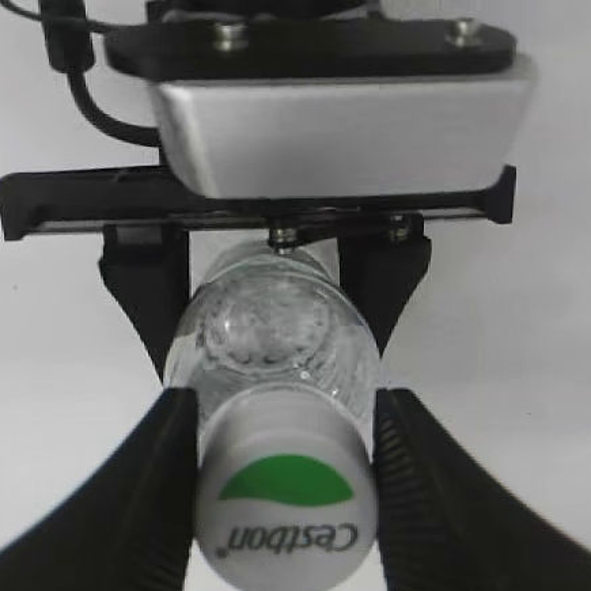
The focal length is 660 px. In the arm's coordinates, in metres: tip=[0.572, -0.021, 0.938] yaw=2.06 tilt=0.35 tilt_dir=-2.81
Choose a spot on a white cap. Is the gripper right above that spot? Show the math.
White cap: pixel (287, 523)
Spot straight below the gripper: (289, 440)
Gap right in the picture ~ -0.002 m
Gap up in the picture ~ -0.006 m
Picture right, in the arm's axes = (cos(yaw), sin(yaw)) = (cos(2.06), sin(2.06)) = (-0.470, 0.883)
Picture up, in the arm's axes = (-sin(yaw), cos(yaw)) = (-0.883, -0.470)
Move = gap right * picture right + gap up * picture up = -0.002 * (-0.470, 0.883) + (-0.006) * (-0.883, -0.470) = (0.006, 0.001) m
Target = tip + move = (0.572, -0.021) + (0.006, 0.001) = (0.578, -0.020) m
Distance to move = sqrt(0.006**2 + 0.001**2) = 0.006 m
Lined up (within 0.02 m)? 0.006 < 0.02, so yes
